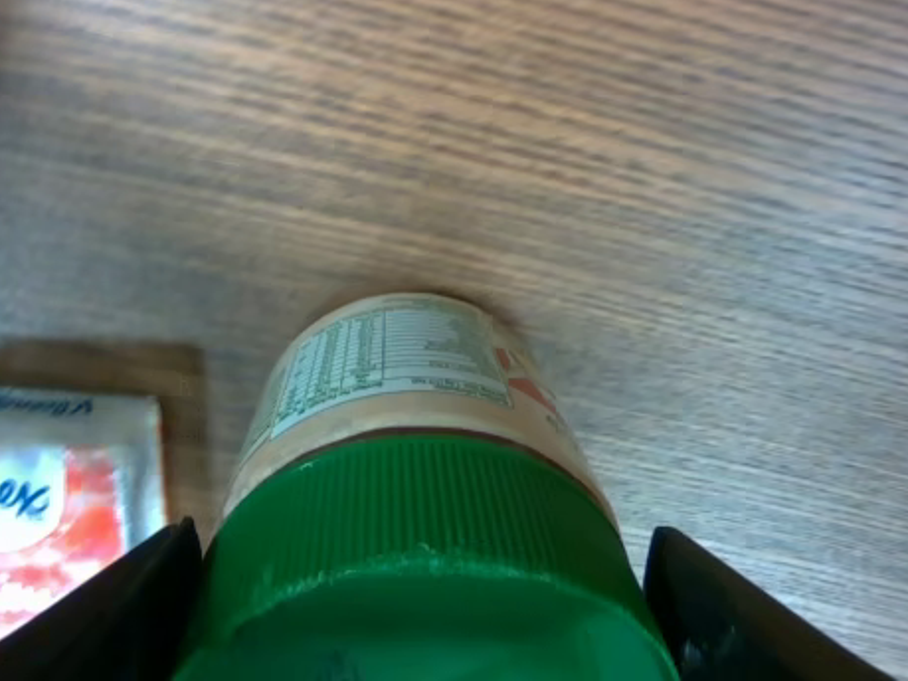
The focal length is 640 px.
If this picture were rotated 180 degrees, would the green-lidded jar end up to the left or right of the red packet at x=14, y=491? left
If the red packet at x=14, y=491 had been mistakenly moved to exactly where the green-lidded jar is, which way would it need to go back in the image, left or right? left
